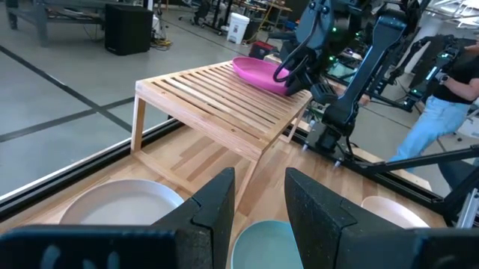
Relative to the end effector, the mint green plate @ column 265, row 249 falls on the right.
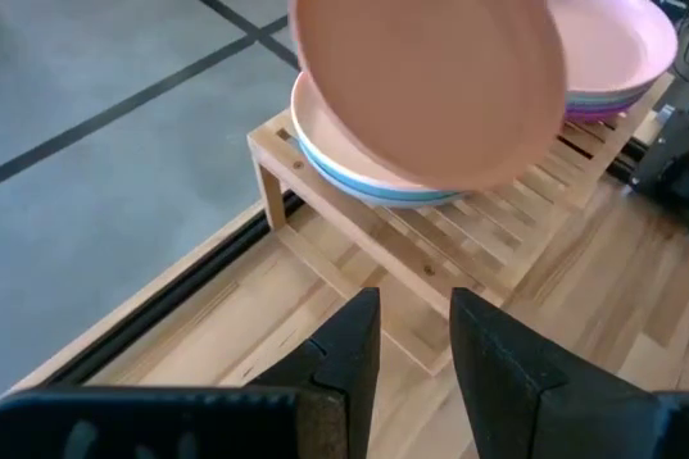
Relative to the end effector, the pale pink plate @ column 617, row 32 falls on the right.
